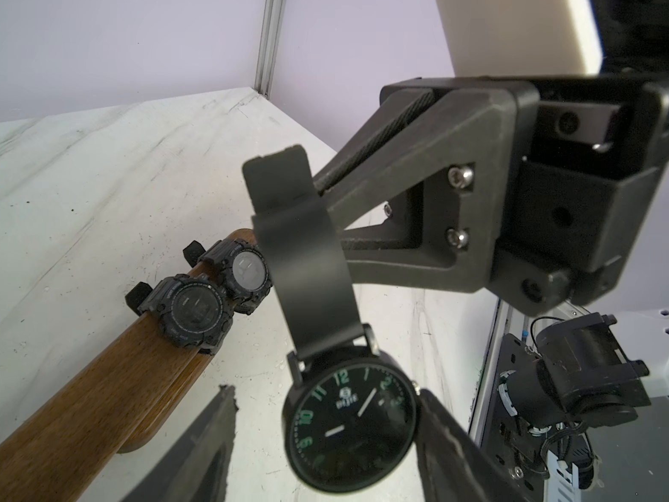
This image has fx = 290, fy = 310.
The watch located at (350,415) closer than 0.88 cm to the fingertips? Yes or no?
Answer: No.
